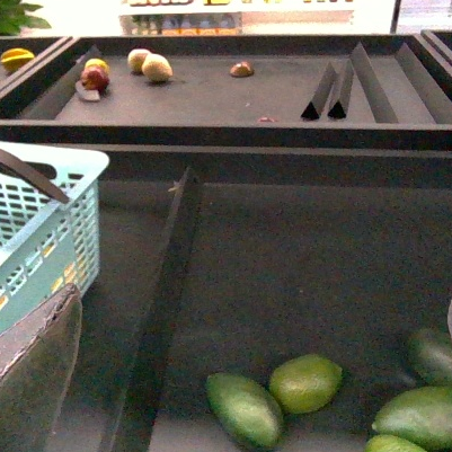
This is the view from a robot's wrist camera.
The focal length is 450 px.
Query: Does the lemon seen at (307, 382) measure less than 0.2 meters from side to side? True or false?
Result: True.
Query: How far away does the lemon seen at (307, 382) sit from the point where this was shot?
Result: It's roughly 486 millimeters from the lens.
